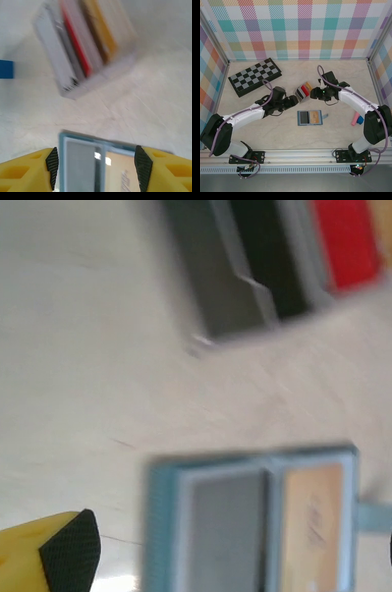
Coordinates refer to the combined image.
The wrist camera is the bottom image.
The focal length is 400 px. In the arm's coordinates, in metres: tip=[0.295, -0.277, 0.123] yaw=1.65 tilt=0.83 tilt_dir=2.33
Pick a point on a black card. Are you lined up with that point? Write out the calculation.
Black card: at (263, 239)
Going straight down, the gripper lands at: (88, 470)
Offset right in the picture ≈ 0.053 m
Offset up in the picture ≈ 0.096 m
Picture right, in the arm's axes = (cos(yaw), sin(yaw)) = (cos(1.65), sin(1.65)) = (-0.079, 0.997)
Picture up, in the arm's axes = (-sin(yaw), cos(yaw)) = (-0.997, -0.079)
Move = offset right × picture right + offset up × picture up = 0.053 × (-0.079, 0.997) + 0.096 × (-0.997, -0.079) = (-0.100, 0.045) m
Target = tip + move = (0.295, -0.277) + (-0.100, 0.045) = (0.195, -0.232) m
Distance to move = √((-0.100)² + 0.045²) = 0.110 m
Lined up (within 0.02 m)? 0.110 ≥ 0.02, so no
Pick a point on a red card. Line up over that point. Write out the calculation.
Red card: at (334, 208)
Going straight down, the gripper lands at: (88, 470)
Offset right in the picture ≈ 0.088 m
Offset up in the picture ≈ 0.116 m
Picture right, in the arm's axes = (cos(yaw), sin(yaw)) = (cos(1.65), sin(1.65)) = (-0.079, 0.997)
Picture up, in the arm's axes = (-sin(yaw), cos(yaw)) = (-0.997, -0.079)
Move = offset right × picture right + offset up × picture up = 0.088 × (-0.079, 0.997) + 0.116 × (-0.997, -0.079) = (-0.123, 0.079) m
Target = tip + move = (0.295, -0.277) + (-0.123, 0.079) = (0.172, -0.198) m
Distance to move = √((-0.123)² + 0.079²) = 0.146 m
Lined up before moving (within 0.02 m)? 0.146 ≥ 0.02, so no
